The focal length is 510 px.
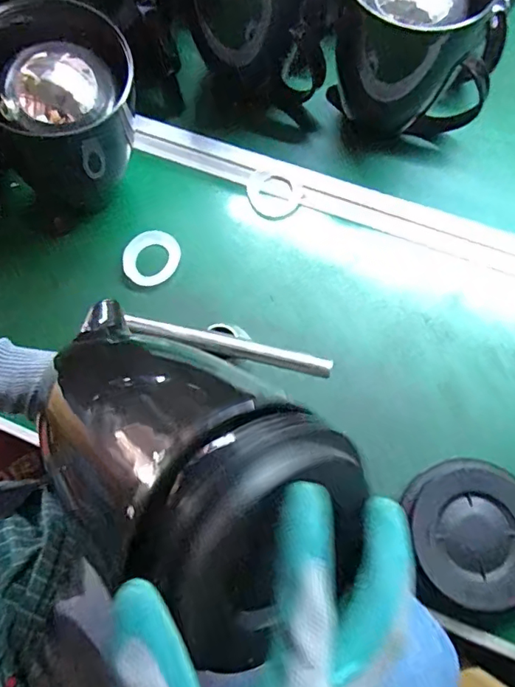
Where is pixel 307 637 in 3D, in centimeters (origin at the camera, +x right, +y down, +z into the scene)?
(1.9, 11.1, 20.7)

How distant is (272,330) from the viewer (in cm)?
51.7

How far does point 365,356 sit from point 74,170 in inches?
13.81

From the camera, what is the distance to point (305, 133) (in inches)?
23.20

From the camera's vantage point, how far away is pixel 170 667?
8.21 inches

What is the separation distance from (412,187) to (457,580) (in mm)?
404

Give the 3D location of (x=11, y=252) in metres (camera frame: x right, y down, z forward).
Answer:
(-0.287, -0.109, 0.591)

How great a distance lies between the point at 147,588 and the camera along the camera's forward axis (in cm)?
21.5

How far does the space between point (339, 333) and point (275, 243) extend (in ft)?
0.395

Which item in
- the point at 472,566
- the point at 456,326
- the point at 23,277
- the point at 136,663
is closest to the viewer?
the point at 136,663

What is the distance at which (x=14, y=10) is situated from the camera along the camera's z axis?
388 millimetres

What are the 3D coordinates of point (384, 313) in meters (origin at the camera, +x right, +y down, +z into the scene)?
(0.128, -0.033, 0.521)

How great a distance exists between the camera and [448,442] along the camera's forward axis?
1.592 feet

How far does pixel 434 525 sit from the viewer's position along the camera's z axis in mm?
458

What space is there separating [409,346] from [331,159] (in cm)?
24.6

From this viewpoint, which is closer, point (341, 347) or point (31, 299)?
point (341, 347)

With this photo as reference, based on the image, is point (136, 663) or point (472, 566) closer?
point (136, 663)

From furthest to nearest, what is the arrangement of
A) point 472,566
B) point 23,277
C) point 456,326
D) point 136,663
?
point 23,277, point 456,326, point 472,566, point 136,663

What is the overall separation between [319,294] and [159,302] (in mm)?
168

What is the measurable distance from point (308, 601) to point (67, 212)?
0.490 meters

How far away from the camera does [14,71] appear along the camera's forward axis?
0.398m

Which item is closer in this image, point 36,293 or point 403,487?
point 403,487

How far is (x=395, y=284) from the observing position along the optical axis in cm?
52.8
